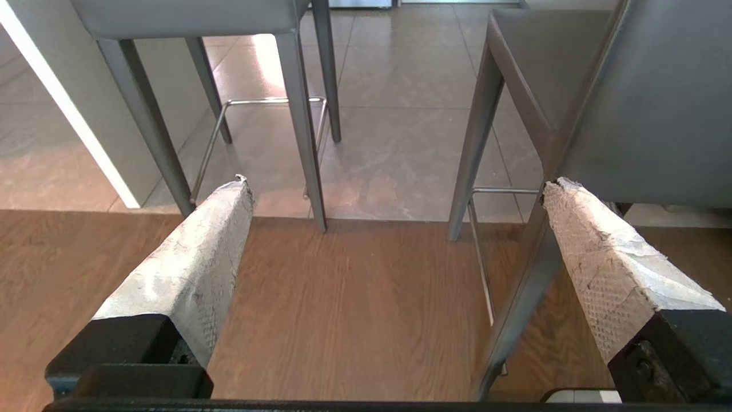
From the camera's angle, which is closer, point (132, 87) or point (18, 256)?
point (132, 87)

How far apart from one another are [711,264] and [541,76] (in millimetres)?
848

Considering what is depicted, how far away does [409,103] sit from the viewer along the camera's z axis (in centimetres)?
145.6

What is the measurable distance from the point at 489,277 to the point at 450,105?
79.0 cm

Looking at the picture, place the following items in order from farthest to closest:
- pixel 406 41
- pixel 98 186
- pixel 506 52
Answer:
pixel 406 41 → pixel 98 186 → pixel 506 52

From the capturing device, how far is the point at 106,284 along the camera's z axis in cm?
89.8

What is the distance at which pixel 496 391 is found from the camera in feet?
2.350

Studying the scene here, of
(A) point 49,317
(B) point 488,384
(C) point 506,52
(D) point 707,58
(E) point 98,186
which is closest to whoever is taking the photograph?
(D) point 707,58

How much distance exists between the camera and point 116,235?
1004 millimetres

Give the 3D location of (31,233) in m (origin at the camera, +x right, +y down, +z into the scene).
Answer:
(-0.932, 0.066, 1.016)

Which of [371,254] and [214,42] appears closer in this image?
[371,254]

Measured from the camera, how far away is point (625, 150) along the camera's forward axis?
0.295 metres

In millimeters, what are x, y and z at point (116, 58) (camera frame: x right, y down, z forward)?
(-453, -274, 664)

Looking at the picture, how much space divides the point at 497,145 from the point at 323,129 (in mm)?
596

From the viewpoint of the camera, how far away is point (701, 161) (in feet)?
0.970

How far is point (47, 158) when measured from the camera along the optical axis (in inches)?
49.12

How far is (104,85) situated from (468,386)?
1.101 metres

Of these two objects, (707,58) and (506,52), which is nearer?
(707,58)

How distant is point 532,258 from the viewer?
404 millimetres

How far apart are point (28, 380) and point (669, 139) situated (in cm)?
111.1

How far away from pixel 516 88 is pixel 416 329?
54.7 centimetres

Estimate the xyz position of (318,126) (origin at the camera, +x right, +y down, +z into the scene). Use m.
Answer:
(-0.177, -0.306, 1.364)

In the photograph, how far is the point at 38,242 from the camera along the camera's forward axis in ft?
3.257
